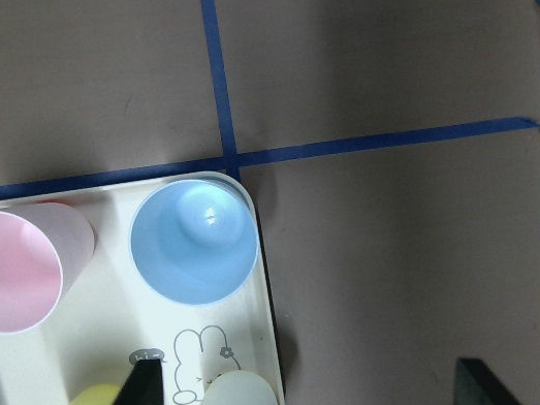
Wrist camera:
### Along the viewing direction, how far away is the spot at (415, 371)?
38.8 cm

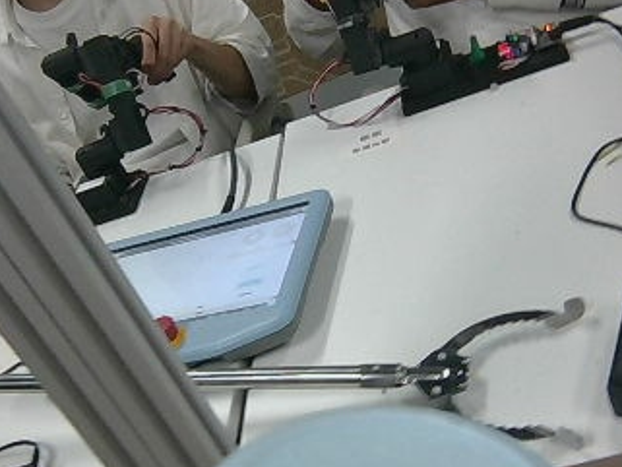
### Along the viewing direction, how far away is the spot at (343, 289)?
84.9 cm

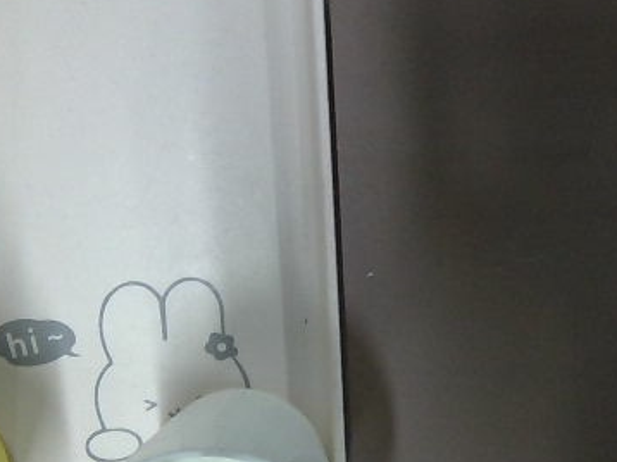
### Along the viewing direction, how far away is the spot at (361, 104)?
26.2 cm

